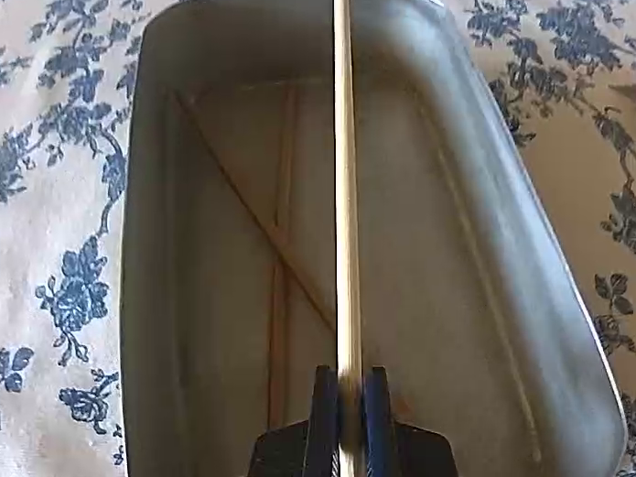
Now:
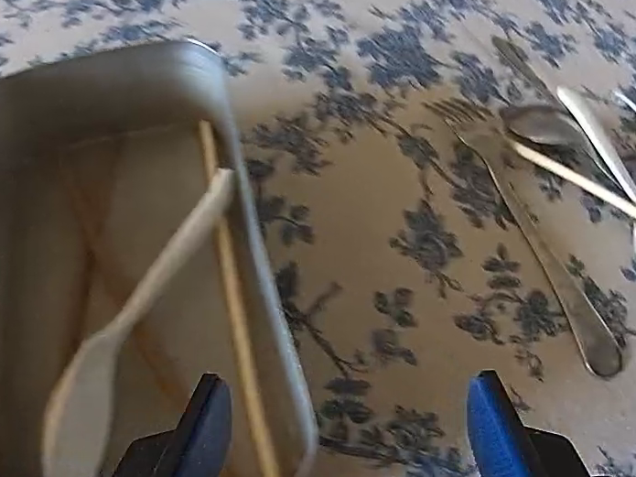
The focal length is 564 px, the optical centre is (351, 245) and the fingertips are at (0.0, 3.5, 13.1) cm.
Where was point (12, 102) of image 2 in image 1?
[192, 30]
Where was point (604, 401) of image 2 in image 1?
out of view
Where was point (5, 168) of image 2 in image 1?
[176, 103]
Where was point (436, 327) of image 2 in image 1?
out of view
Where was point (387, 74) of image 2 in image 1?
[572, 51]
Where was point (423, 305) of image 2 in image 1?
out of view
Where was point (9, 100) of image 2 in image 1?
[190, 26]
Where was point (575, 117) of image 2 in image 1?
out of view
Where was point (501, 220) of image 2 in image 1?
out of view
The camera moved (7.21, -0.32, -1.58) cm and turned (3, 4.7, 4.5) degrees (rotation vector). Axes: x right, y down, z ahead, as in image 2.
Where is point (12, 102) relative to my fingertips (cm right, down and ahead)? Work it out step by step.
In image 1: (192, 30)
Lens distortion: too large to triangulate
Depth ≈ 22.9 cm
Right of the camera ≈ -16.3 cm
Down from the camera ≈ -6.8 cm
Offset = (right, down, depth) − fingertips = (-16.3, -6.8, 22.9) − (0.0, 3.5, 13.1) = (-16.3, -10.3, 9.8) cm
Is that point where the fingertips would close? no
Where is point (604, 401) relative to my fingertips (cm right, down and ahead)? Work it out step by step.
In image 1: out of view, so can't triangulate
Depth ≈ 21.3 cm
Right of the camera ≈ 10.6 cm
Down from the camera ≈ 6.5 cm
Offset = (right, down, depth) − fingertips = (10.6, 6.5, 21.3) − (0.0, 3.5, 13.1) = (10.6, 3.0, 8.2) cm
Is that point where the fingertips would close? no
